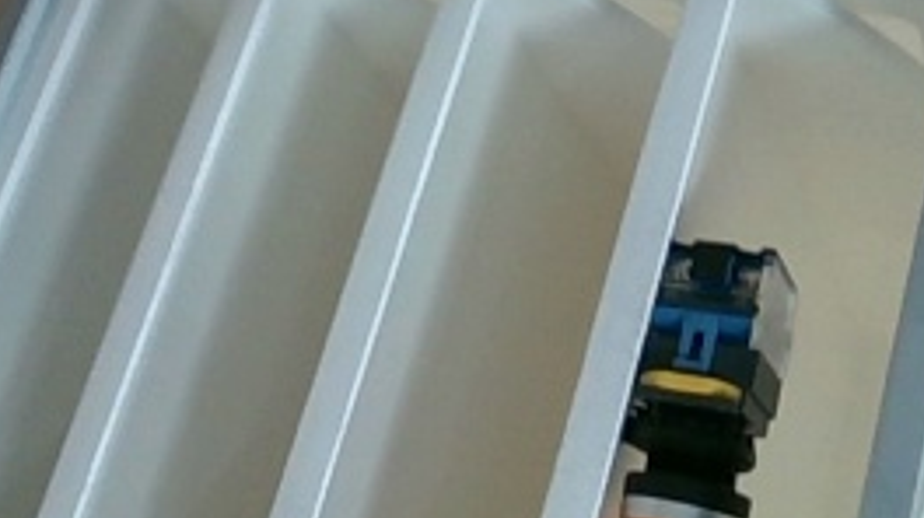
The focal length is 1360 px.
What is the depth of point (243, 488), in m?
0.360
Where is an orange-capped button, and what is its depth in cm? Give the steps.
Pixel: (698, 425)
Edge pixels: (628, 406), (767, 426)
Apparent size = sqrt((767 - 628)**2 + (426 - 406)**2) = 140 px
Real size ~ 3.2 cm
Distance = focal length * real size / apparent size = 1360 * 3.2 / 140 = 31.1 cm
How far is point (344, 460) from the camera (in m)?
0.338
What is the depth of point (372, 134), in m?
0.386
